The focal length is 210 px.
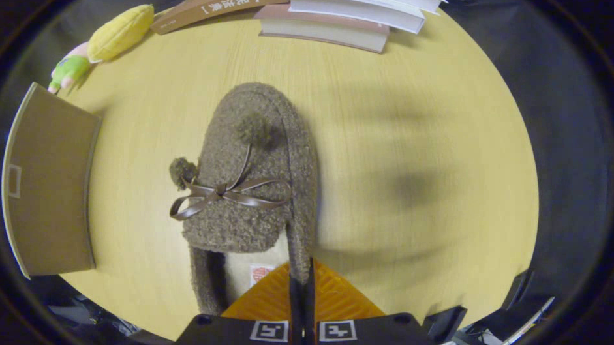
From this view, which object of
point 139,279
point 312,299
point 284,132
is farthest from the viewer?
point 139,279

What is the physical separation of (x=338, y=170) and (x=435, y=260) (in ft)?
0.485

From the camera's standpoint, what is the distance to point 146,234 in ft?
0.585

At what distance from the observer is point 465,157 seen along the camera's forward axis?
0.195 m

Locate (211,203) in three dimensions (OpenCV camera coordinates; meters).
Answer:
(-0.056, 0.020, 0.114)

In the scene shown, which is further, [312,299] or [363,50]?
[363,50]

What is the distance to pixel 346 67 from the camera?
0.214m

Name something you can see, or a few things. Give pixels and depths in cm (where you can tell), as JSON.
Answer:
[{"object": "brown cardboard storage box", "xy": [50, 180]}, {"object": "yellow corn plush toy", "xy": [109, 36]}, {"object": "yellow wooden table", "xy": [406, 135], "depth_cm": 19.6}, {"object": "brown fuzzy slipper", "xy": [249, 187], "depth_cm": 11.7}]

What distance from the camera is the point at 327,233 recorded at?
0.177 metres

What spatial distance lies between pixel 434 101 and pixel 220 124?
227 mm

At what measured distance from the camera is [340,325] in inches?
2.38

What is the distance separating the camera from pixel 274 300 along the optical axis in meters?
0.087

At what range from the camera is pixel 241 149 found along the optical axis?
0.124 m

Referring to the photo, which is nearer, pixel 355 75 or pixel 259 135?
pixel 259 135

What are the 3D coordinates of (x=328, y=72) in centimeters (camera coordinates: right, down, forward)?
(2.4, -12.7, 21.2)

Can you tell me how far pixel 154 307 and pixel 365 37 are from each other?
17.96 inches

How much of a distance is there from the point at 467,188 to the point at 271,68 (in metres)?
0.268

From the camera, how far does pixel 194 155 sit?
0.642ft
